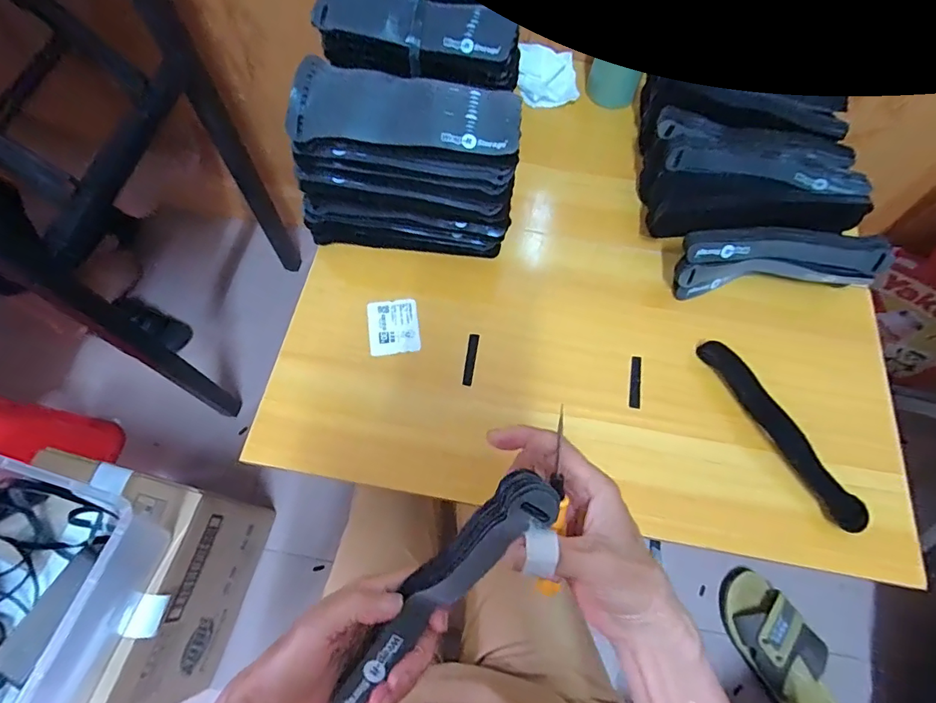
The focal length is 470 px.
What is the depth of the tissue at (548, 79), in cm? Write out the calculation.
Edge pixels: (542, 44), (542, 108)
Real span ≈ 8.3 cm
Span in pixels = 108 − 44 = 64 px
Depth = focal length × real span ÷ span in pixels = 470 × 8.3 ÷ 64 = 61.0 cm
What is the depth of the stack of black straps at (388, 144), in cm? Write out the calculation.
Edge pixels: (287, 135), (521, 135)
Real span ≈ 23.1 cm
Span in pixels = 521 − 287 = 234 px
Depth = focal length × real span ÷ span in pixels = 470 × 23.1 ÷ 234 = 46.4 cm
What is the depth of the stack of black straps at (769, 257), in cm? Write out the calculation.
Edge pixels: (674, 268), (893, 252)
Real span ≈ 22.3 cm
Span in pixels = √((893 − 674)² + (268 − 252)²) = 220 px
Depth = focal length × real span ÷ span in pixels = 470 × 22.3 ÷ 220 = 47.6 cm
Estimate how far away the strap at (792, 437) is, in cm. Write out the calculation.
Edge pixels: (703, 342), (863, 530)
Real span ≈ 22.9 cm
Span in pixels = √((863 − 703)² + (530 − 342)²) = 247 px
Depth = focal length × real span ÷ span in pixels = 470 × 22.9 ÷ 247 = 43.6 cm
